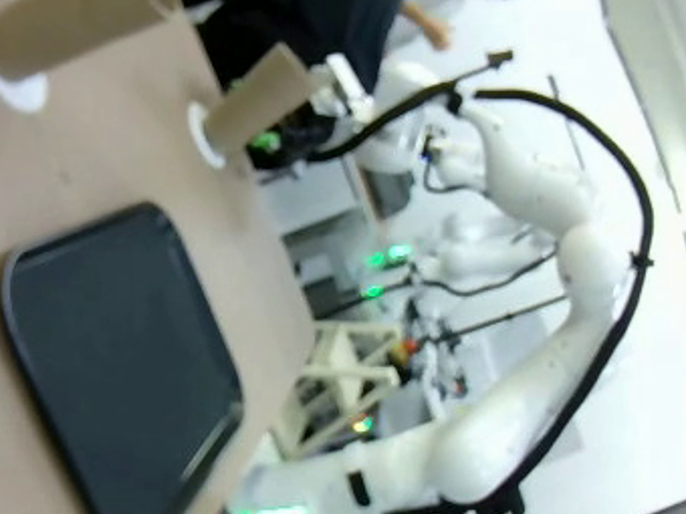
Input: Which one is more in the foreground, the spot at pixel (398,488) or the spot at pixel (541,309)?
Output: The spot at pixel (398,488).
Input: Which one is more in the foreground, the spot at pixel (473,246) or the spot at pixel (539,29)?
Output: The spot at pixel (473,246).
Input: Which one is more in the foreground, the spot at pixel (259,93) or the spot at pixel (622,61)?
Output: The spot at pixel (259,93).
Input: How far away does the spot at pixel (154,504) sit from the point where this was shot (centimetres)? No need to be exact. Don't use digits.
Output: Fifty-eight centimetres.
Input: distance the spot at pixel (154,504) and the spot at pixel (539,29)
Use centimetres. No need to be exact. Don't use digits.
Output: Three hundred centimetres.
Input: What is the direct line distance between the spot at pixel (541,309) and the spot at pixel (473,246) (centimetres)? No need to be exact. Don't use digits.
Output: Fifty-eight centimetres.
